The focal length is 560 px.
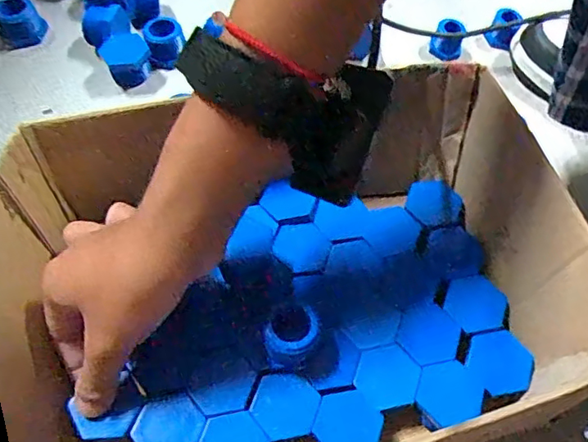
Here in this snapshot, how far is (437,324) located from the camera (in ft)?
1.096

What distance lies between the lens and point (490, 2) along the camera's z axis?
2.008 feet

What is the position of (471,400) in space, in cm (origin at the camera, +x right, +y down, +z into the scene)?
(9.9, 10.0, 30.9)

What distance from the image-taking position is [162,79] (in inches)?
18.28

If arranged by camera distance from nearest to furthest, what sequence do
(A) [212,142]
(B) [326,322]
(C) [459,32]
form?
1. (A) [212,142]
2. (B) [326,322]
3. (C) [459,32]

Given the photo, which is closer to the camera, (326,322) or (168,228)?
(168,228)

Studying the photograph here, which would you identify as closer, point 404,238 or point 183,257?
point 183,257

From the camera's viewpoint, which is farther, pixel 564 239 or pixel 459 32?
pixel 459 32

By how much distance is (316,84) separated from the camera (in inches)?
9.61

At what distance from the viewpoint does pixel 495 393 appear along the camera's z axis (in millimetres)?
311

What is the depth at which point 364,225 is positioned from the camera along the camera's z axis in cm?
36.9

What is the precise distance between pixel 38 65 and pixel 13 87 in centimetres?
2.8

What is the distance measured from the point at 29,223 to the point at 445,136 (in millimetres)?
265

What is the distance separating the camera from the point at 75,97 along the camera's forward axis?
459 millimetres

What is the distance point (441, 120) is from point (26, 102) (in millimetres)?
328

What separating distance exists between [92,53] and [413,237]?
0.309 metres

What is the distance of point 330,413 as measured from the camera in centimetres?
30.6

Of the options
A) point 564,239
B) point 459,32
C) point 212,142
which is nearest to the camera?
point 212,142

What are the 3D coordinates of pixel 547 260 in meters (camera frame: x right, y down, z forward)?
(0.142, 0.022, 0.308)

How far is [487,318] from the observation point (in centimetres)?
33.2

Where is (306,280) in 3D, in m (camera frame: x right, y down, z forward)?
(0.008, 0.036, 0.344)

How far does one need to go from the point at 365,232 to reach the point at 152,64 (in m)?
0.239

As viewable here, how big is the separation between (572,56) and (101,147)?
28.4 cm
